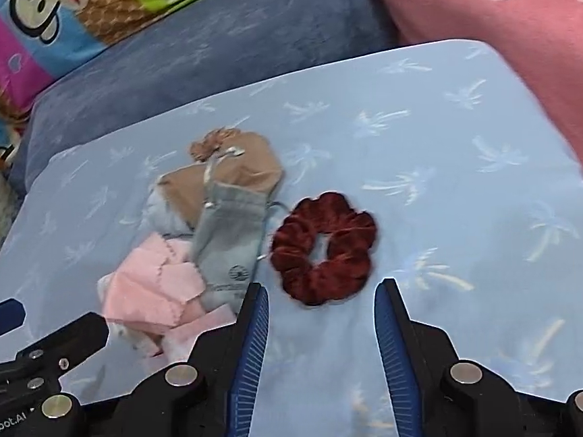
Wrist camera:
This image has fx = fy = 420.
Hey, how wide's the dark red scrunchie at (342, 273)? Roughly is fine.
69 mm
